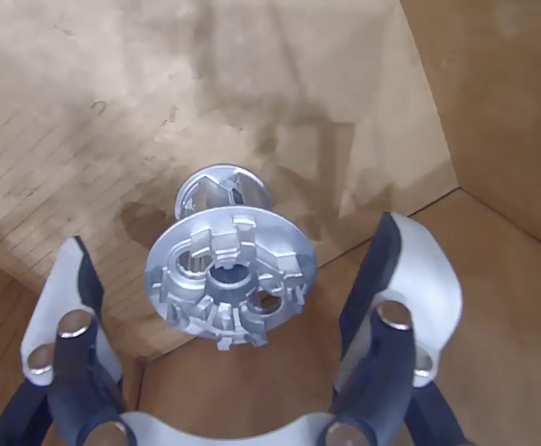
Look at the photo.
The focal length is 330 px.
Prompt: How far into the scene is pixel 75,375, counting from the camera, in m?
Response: around 0.072 m

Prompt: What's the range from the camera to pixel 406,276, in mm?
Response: around 90 mm

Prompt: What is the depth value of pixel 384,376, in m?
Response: around 0.073 m

